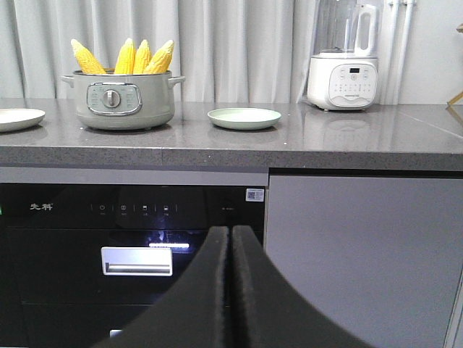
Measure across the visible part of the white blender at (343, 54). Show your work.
Physical span ≈ 21.5 cm
Opposite edges: (312, 54), (376, 56)
Span in the image = sqrt((376 - 312)^2 + (56 - 54)^2) = 64 px
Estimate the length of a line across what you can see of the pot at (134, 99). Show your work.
Physical span ≈ 23.0 cm
Opposite edges: (74, 99), (173, 100)
Span in the image = sqrt((173 - 74)^2 + (100 - 99)^2) = 99 px
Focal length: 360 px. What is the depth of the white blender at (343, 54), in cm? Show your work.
Distance from the camera = focal length * physical span / span in the image = 360 * 21.5 / 64 = 120.9 cm
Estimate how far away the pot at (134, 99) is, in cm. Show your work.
Distance from the camera = focal length * physical span / span in the image = 360 * 23.0 / 99 = 83.6 cm
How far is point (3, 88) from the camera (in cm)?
135.5
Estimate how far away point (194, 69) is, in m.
1.324
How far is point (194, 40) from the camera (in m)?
1.293
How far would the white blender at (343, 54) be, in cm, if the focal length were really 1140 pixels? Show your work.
Distance from the camera = focal length * physical span / span in the image = 1140 * 21.5 / 64 = 383.0 cm
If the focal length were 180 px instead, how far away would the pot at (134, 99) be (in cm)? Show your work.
Distance from the camera = focal length * physical span / span in the image = 180 * 23.0 / 99 = 41.8 cm
